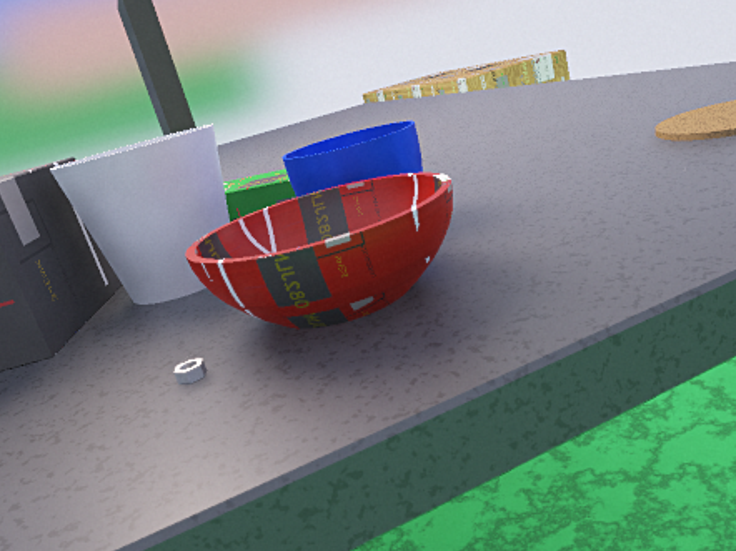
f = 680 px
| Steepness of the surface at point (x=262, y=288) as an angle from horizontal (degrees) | 69° |
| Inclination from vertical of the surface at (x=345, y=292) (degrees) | 37° |
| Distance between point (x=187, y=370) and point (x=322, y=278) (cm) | 6 cm |
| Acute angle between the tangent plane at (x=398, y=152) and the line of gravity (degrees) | 2° |
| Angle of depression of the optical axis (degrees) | 17° |
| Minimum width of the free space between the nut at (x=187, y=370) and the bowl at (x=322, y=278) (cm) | 2 cm |
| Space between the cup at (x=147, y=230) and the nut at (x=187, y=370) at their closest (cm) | 11 cm |
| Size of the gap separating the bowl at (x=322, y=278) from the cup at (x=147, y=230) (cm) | 5 cm |
